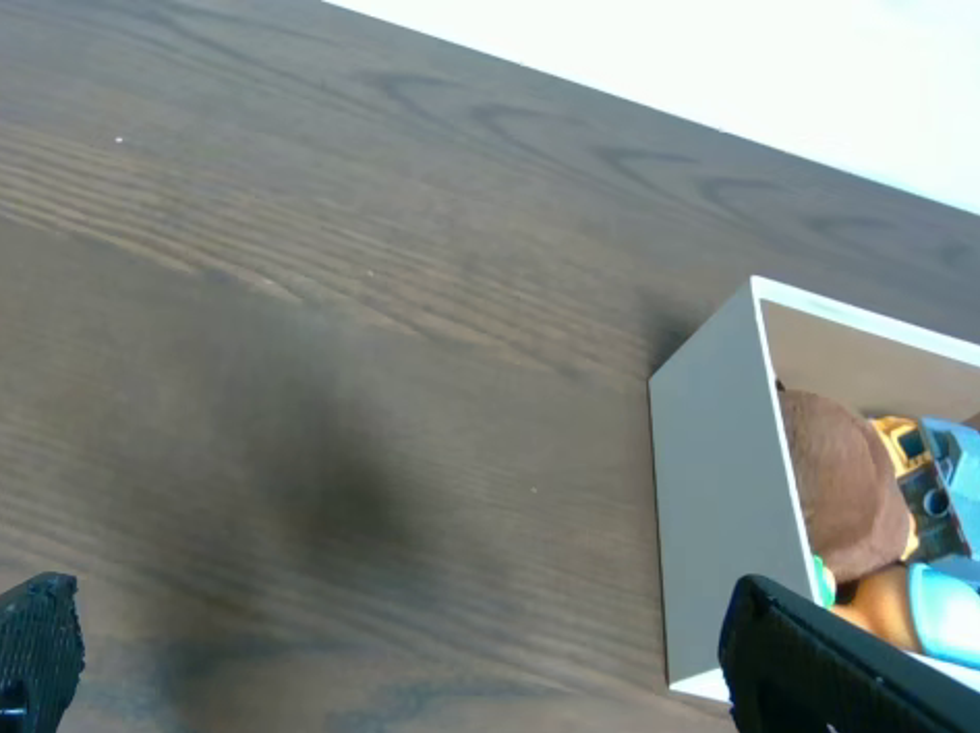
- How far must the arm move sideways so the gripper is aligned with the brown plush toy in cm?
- Right by 21.0 centimeters
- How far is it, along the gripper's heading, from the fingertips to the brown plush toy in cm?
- 17.4 centimeters
